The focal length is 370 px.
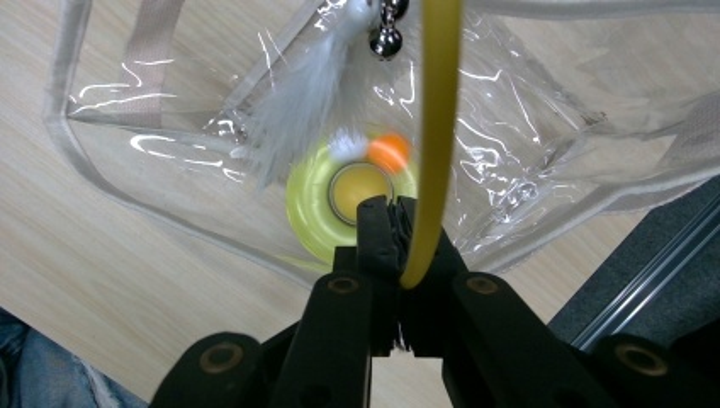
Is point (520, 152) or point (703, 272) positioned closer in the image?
point (520, 152)

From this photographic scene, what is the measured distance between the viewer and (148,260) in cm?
31.6

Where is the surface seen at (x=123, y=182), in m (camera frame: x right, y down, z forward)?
(-0.198, -0.017, 0.307)

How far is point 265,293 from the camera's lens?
326 mm

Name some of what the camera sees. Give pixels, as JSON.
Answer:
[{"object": "small silver bell", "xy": [388, 38]}, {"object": "white feather", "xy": [306, 102]}, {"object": "yellow ring toy", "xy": [316, 199]}, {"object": "orange ball", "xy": [389, 153]}, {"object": "bendy wand", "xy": [433, 136]}]

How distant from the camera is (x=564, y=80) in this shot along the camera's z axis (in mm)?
312

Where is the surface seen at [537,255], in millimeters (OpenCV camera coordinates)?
(161, 47, 333)

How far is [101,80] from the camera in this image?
0.294 metres

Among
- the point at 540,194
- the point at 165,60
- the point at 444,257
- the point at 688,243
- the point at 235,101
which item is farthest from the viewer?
the point at 688,243

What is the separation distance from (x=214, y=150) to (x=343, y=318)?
0.904 feet

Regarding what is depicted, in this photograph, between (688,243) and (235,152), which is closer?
(235,152)

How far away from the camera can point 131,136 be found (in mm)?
301

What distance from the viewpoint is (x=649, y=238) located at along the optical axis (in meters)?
1.029

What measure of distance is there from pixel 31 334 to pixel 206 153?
0.954 feet

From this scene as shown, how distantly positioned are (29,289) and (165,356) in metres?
0.127

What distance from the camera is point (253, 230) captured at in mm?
317

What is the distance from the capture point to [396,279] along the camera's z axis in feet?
0.275

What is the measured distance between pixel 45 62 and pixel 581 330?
50.28 inches
